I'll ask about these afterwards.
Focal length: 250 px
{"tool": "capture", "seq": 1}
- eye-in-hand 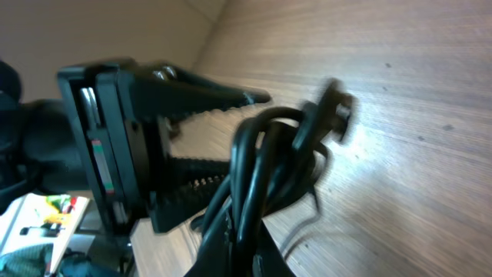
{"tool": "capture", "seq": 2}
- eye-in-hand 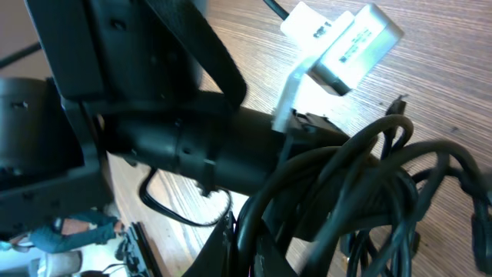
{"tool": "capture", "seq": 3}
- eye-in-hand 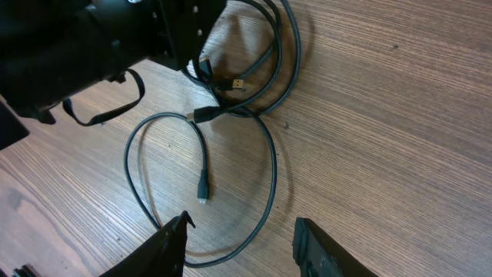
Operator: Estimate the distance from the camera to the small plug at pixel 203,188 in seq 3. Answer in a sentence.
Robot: The small plug at pixel 203,188 in seq 3 is at a depth of 33.3 cm.
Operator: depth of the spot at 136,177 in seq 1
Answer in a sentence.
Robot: Measured from the camera, the spot at 136,177 in seq 1 is 13.4 cm away.
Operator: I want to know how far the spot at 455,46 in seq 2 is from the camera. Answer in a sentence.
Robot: The distance from the camera to the spot at 455,46 in seq 2 is 24.5 cm.
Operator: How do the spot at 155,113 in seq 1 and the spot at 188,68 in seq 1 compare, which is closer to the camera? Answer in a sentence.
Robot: In the comparison between the spot at 155,113 in seq 1 and the spot at 188,68 in seq 1, the closer to the camera is the spot at 155,113 in seq 1.
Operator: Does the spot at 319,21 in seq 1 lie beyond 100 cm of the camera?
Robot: No
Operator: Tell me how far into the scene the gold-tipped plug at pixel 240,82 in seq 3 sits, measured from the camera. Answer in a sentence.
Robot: The distance between the lens and the gold-tipped plug at pixel 240,82 in seq 3 is 31.6 cm.
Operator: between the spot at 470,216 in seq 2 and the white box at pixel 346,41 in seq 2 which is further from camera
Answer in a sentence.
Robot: Comparing the spot at 470,216 in seq 2 with the white box at pixel 346,41 in seq 2, the object at greater depth is the spot at 470,216 in seq 2.
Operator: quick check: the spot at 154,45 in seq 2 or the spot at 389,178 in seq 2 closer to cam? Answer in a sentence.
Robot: In the depth comparison of the spot at 154,45 in seq 2 and the spot at 389,178 in seq 2, the closer one is the spot at 154,45 in seq 2.
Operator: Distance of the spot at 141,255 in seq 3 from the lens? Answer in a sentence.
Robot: The estimated depth of the spot at 141,255 in seq 3 from the camera is 6.3 cm.
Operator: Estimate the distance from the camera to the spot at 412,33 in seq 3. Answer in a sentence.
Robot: The spot at 412,33 in seq 3 appears at a camera distance of 25.0 cm.
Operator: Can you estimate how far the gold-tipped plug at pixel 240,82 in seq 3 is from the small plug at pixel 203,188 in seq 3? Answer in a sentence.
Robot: distance from the small plug at pixel 203,188 in seq 3 to the gold-tipped plug at pixel 240,82 in seq 3 is roughly 14.7 cm
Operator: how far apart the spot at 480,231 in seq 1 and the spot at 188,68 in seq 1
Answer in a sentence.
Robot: The straight-line distance between the spot at 480,231 in seq 1 and the spot at 188,68 in seq 1 is 75.3 cm.
